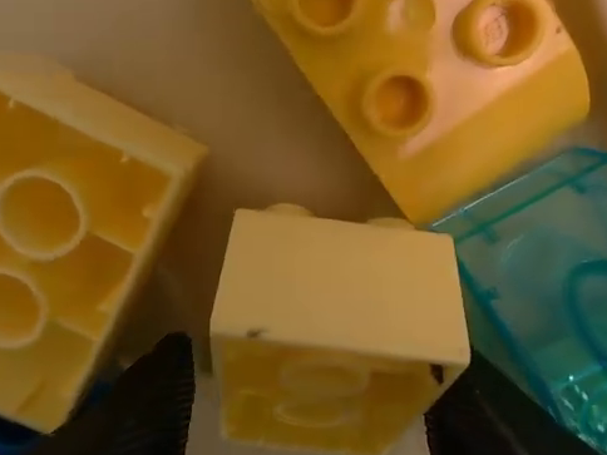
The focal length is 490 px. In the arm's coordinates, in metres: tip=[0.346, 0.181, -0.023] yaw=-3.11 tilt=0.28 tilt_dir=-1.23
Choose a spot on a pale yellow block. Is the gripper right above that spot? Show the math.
Pale yellow block: at (339, 292)
Spot straight below the gripper: (307, 355)
Offset right in the image ≈ 0.006 m
Offset up in the image ≈ 0.024 m
Image right, in the arm's axes = (cos(yaw), sin(yaw)) = (cos(-3.11), sin(-3.11)) = (-1.000, -0.032)
Image up, in the arm's axes = (-sin(yaw), cos(yaw)) = (0.032, -1.000)
Move = offset right × image right + offset up × image up = 0.006 × (-1.000, -0.032) + 0.024 × (0.032, -1.000) = (-0.005, -0.024) m
New position = tip + move = (0.346, 0.181) + (-0.005, -0.024) = (0.341, 0.157) m
Length of the move = √((-0.005)² + (-0.024)²) = 0.025 m
Lined up (within 0.02 m)? 0.025 ≥ 0.02, so no
